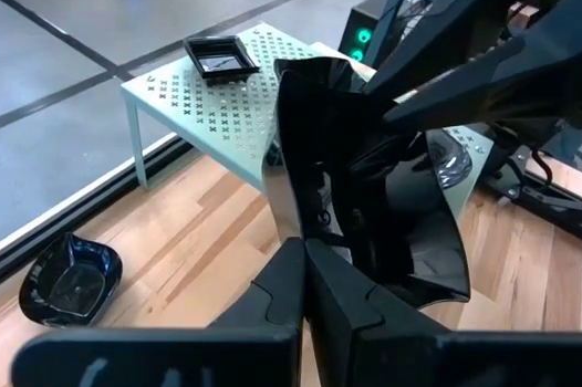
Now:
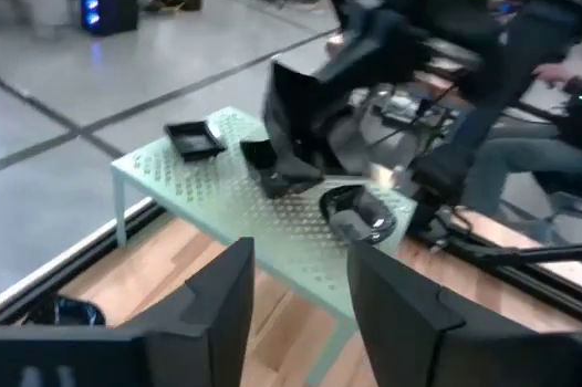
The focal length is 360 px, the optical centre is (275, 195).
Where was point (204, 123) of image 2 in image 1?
[234, 39]
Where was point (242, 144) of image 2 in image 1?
[279, 61]
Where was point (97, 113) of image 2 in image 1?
[134, 52]
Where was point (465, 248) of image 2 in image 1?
[541, 200]
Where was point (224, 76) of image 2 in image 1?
[263, 10]
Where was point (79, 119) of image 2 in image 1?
[115, 59]
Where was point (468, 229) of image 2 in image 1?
[547, 178]
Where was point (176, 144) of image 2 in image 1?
[198, 63]
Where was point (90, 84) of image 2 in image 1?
[125, 21]
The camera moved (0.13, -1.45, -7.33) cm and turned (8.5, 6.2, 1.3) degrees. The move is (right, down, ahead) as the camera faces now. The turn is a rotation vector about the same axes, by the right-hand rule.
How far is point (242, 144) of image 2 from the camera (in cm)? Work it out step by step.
In image 1: (279, 61)
Lens distortion: small
Without the rotation = (279, 61) rotated by (-8.5, -6.2, -1.3) degrees = (238, 119)
Disparity in y = 119 − 144 = -25 px
Pixels from centre = 119 − 195 = -76 px
Depth = (focal length × move down − pixels from centre × move ahead) / disparity = (360 × (-1.45) − (-76) × (-7.33)) / (-25) = (-522 − 557.08) / (-25) = -1079.08 / (-25) = 43.2 cm
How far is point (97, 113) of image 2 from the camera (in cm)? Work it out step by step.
In image 1: (134, 52)
Lens distortion: small
Without the rotation = (134, 52) rotated by (-8.5, -6.2, -1.3) degrees = (92, 109)
Disparity in x = 92 − 97 = -5 px, too small to triangulate
Estimated depth ≈ 233.1 cm
